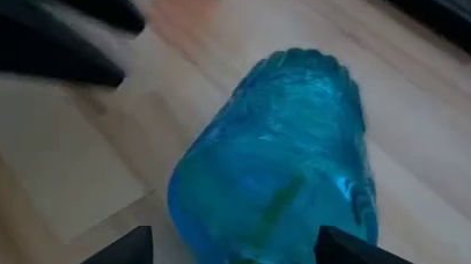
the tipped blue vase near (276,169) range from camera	11.4 cm.
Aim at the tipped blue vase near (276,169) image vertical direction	Up.
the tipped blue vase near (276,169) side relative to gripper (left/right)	Right.
